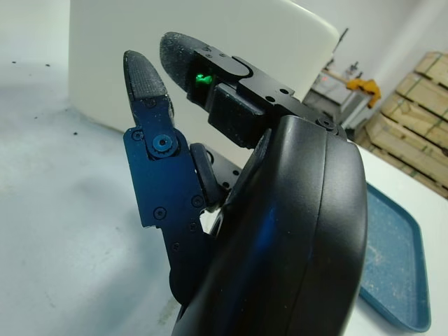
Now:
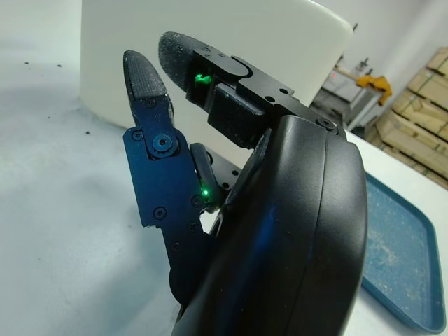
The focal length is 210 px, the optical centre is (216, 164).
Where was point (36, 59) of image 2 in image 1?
[24, 58]
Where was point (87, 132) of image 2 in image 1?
[75, 133]
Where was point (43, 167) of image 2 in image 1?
[30, 169]
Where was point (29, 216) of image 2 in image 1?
[15, 219]
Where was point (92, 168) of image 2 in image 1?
[80, 169]
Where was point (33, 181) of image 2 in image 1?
[19, 183]
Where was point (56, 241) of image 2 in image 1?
[42, 244]
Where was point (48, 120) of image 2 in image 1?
[35, 120]
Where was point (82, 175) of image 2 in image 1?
[70, 177]
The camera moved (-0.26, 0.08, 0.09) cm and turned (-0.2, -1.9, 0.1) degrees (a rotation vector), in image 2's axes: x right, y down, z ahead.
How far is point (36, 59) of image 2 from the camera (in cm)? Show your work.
In image 1: (24, 58)
Lens distortion: too large to triangulate
Depth by eye ≈ 25.7 cm
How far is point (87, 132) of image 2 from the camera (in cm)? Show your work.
In image 1: (75, 133)
Lens distortion: small
With the camera's turn undone = (75, 133) rotated by (0.2, 1.9, -0.1) degrees = (85, 133)
Disparity in x = 85 − 87 = -2 px, too small to triangulate
Depth by eye ≈ 19.4 cm
